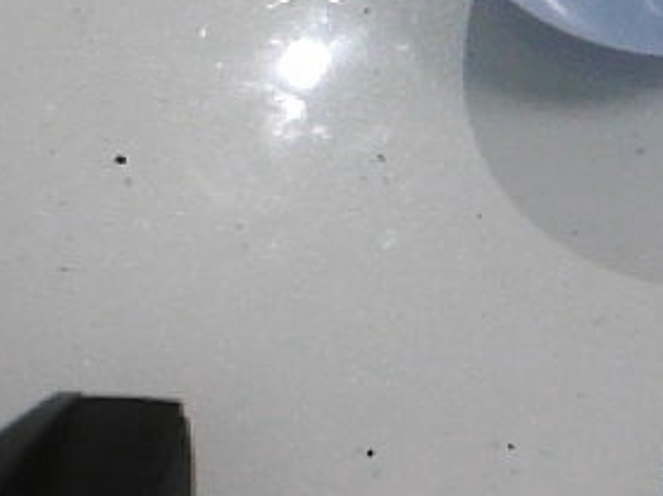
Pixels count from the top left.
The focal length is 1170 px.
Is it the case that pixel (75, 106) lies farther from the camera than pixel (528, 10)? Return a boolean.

True

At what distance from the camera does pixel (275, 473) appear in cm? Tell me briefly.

I'd estimate 32 cm.

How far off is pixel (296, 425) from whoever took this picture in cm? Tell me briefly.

About 33 cm.

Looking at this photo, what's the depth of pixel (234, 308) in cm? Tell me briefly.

The depth is 34 cm.

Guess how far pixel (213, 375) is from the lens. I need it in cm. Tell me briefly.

Pixel (213, 375) sits about 33 cm away.

